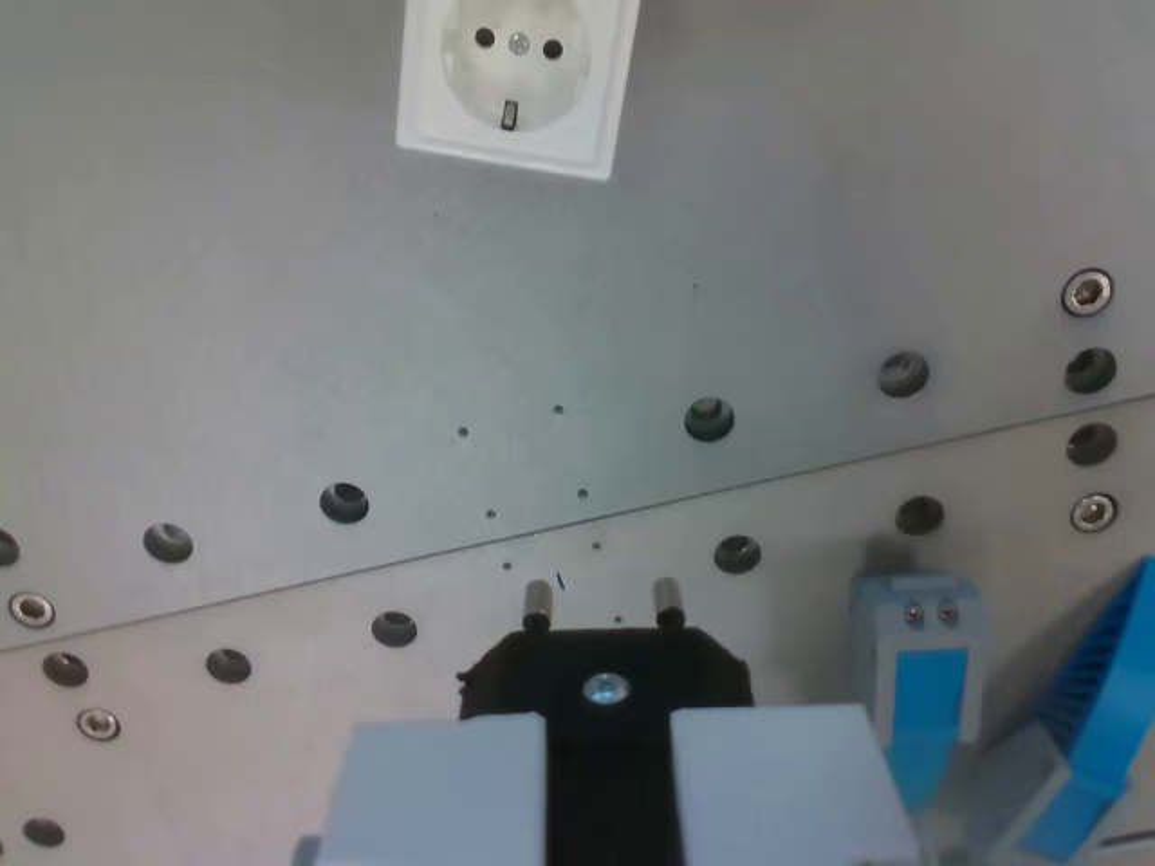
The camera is 35.7 centimetres above the table.
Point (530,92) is 3.5 centimetres above the table.
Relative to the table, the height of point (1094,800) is 4.0 centimetres.
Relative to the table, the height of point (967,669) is 4.0 centimetres.
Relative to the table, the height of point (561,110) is 4.6 centimetres.
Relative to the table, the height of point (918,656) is 4.1 centimetres.
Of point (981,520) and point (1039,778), point (981,520) is lower.
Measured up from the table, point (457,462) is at 0.0 centimetres.
